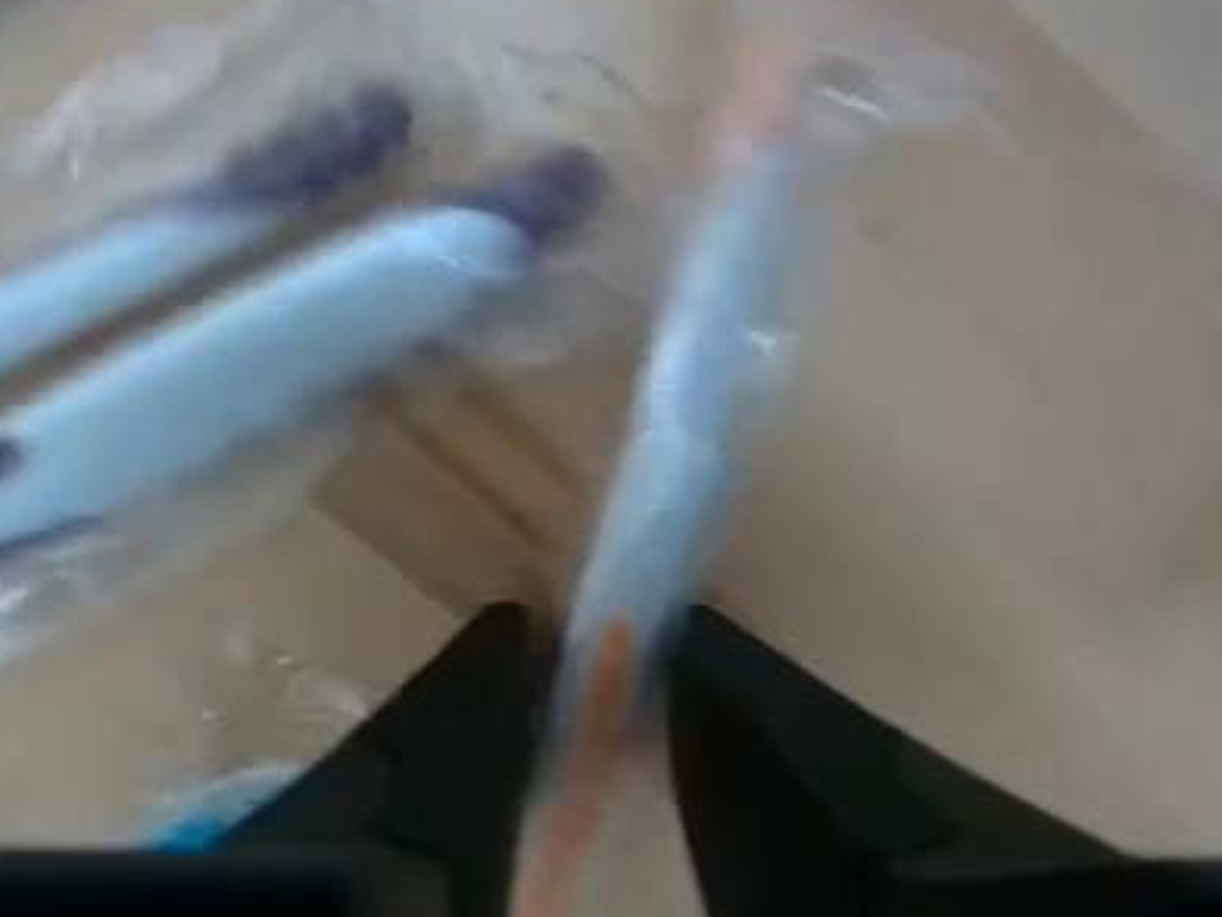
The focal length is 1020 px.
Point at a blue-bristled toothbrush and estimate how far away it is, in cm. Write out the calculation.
Pixel: (138, 422)
Edge pixels: (23, 405), (87, 526)
Span in pixels = √((87 − 23)² + (526 − 405)²) = 137 px
Physical span ≈ 1.2 cm
Depth = focal length × physical span ÷ span in pixels = 1020 × 1.2 ÷ 137 = 8.9 cm
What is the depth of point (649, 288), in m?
0.09
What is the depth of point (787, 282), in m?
0.10
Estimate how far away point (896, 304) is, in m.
0.10
